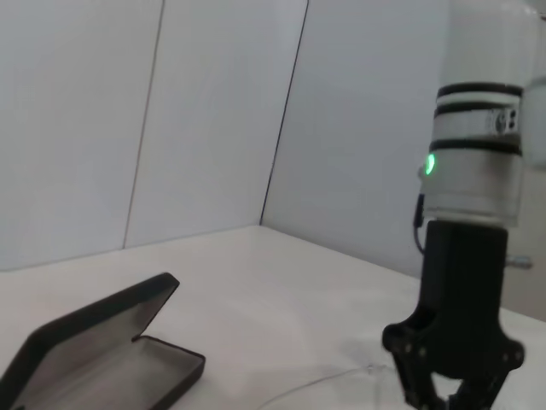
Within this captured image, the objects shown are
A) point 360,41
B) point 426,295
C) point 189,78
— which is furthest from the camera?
point 360,41

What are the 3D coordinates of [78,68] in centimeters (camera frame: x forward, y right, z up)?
(57.6, -20.8, 15.2)

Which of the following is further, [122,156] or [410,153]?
[410,153]

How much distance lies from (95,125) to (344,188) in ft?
1.765

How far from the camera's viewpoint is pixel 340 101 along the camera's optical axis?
99.7cm

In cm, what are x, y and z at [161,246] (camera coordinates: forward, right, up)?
(79.3, -16.1, -6.0)

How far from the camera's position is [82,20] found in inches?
22.21

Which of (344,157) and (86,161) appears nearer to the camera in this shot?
(86,161)

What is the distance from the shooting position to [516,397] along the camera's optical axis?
55.0 centimetres

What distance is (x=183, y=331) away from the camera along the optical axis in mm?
529

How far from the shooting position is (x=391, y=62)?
3.138 feet

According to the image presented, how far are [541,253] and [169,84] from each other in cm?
72.6

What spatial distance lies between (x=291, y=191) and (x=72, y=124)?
541 mm

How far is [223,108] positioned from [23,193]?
383 mm

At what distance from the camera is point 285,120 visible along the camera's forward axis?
1.034 m

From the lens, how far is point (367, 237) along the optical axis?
1014 millimetres

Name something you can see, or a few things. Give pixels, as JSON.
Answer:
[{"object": "case", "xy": [103, 360]}]

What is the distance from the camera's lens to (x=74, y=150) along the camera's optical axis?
594 millimetres
